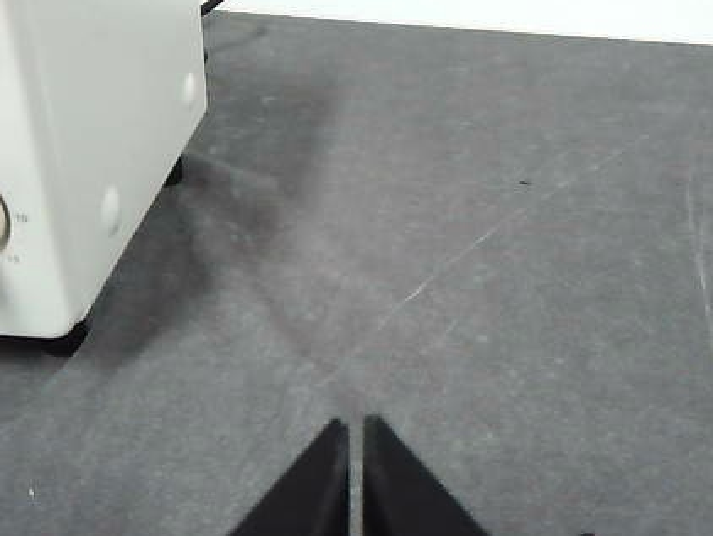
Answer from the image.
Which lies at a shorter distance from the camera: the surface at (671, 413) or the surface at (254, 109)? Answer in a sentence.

In the depth comparison of the surface at (671, 413) and the surface at (254, 109), the closer one is the surface at (671, 413).

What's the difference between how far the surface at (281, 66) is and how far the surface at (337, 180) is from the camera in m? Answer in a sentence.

The distance from the camera to the surface at (281, 66) minus the distance to the surface at (337, 180) comes out to 0.145 meters.

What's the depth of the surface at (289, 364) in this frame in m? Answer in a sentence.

The surface at (289, 364) sits 0.305 meters from the camera.

